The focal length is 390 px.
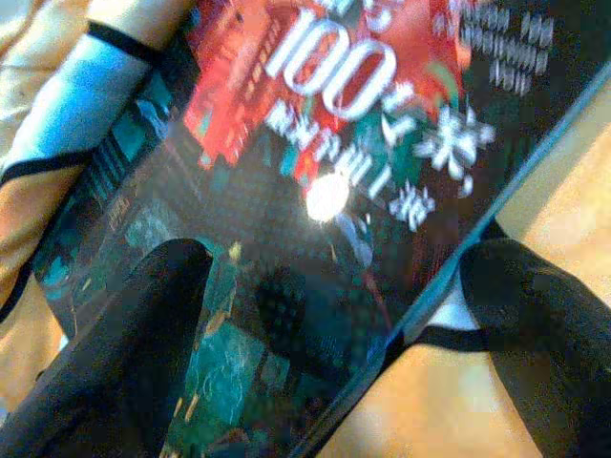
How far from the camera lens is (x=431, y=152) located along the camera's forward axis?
0.09 metres

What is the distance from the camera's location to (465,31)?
0.298ft

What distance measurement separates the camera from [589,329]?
61 mm

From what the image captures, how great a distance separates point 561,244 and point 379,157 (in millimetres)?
46

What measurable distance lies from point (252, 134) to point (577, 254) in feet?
0.30

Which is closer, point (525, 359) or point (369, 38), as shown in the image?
point (525, 359)

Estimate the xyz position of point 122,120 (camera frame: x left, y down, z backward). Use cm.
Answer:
(7.4, -4.2, -15.3)

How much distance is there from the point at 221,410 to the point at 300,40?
11.2 cm

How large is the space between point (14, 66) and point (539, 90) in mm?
193

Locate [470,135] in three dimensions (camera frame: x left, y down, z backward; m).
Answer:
(-0.037, -0.020, -0.088)

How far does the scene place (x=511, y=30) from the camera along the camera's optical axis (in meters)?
0.09

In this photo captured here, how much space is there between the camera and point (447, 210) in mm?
89

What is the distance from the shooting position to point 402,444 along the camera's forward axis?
0.09 meters

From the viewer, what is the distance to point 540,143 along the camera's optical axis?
83mm

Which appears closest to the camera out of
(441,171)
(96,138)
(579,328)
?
(579,328)

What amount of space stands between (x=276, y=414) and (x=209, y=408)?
23 mm

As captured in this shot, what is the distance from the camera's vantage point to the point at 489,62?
87 millimetres

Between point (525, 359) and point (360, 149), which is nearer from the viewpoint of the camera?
point (525, 359)

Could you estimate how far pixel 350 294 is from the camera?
9.9 centimetres

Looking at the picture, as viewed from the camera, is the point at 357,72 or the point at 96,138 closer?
the point at 357,72

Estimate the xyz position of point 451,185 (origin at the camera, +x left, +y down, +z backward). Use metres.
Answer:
(-0.033, -0.009, -0.089)

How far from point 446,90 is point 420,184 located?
0.91 inches

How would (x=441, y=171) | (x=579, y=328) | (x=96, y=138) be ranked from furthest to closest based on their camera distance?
(x=96, y=138), (x=441, y=171), (x=579, y=328)
